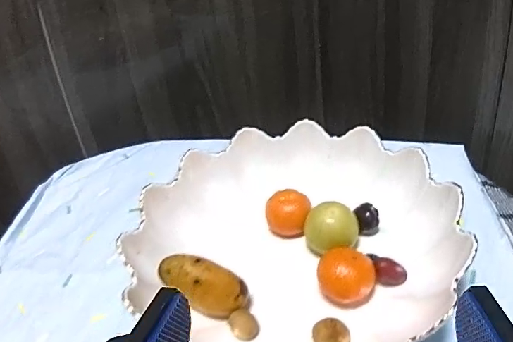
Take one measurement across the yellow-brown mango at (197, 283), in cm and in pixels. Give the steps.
Real size ≈ 7.7 cm
Edges: (159, 264), (247, 308)
Size in the image = sqrt((247 - 159)^2 + (308 - 264)^2) = 98 px
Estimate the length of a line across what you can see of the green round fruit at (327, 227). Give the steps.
Real size ≈ 4.7 cm
Edges: (304, 234), (357, 219)
Size in the image = sqrt((357 - 304)^2 + (234 - 219)^2) = 55 px
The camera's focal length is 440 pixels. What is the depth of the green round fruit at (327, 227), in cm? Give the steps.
Distance from the camera = focal length * real size / size in the image = 440 * 4.7 / 55 = 37.6 cm
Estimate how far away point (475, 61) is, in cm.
48.1
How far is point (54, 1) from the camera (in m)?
0.47
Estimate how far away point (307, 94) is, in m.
0.81
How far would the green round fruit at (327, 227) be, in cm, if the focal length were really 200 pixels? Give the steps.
Distance from the camera = focal length * real size / size in the image = 200 * 4.7 / 55 = 17.1 cm
